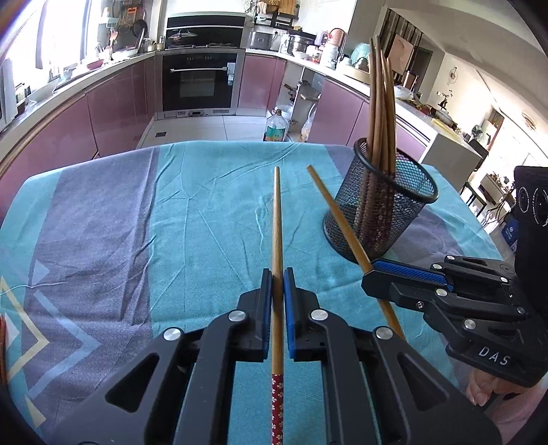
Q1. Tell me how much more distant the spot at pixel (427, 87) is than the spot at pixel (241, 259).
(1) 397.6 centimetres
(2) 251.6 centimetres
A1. (2) 251.6 centimetres

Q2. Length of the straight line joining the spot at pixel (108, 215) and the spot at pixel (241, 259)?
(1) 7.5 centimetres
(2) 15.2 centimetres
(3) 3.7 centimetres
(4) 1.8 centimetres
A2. (2) 15.2 centimetres

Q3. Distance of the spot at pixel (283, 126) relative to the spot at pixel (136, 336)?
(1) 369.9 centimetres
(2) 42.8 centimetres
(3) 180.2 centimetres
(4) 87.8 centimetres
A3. (3) 180.2 centimetres

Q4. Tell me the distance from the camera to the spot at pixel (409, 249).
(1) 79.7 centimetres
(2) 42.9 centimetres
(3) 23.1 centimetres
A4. (3) 23.1 centimetres

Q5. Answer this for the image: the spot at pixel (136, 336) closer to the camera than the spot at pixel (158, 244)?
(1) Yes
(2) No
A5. (1) Yes

